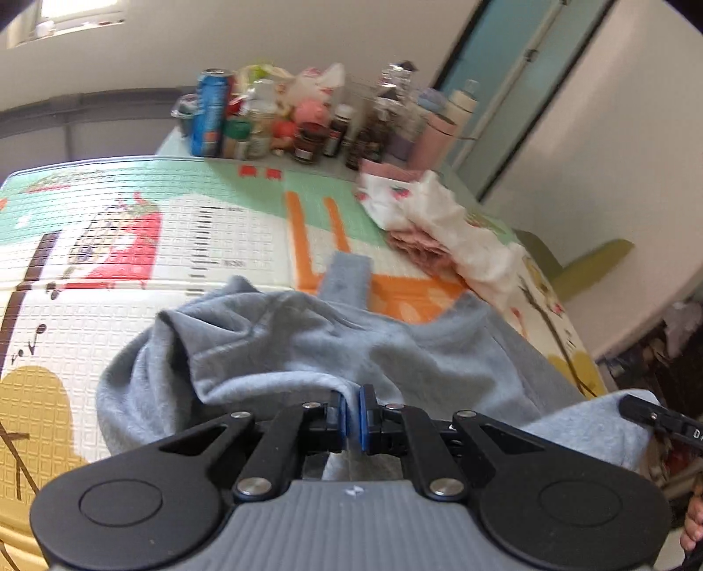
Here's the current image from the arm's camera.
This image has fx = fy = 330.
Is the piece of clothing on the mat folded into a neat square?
No, it is lying loose and crumpled.
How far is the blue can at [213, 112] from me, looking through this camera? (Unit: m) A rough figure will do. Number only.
0.45
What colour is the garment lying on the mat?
Greyish blue
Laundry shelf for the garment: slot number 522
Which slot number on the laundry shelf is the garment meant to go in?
Slot 522
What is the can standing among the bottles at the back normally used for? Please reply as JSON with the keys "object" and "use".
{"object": "can", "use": "holding a drink"}
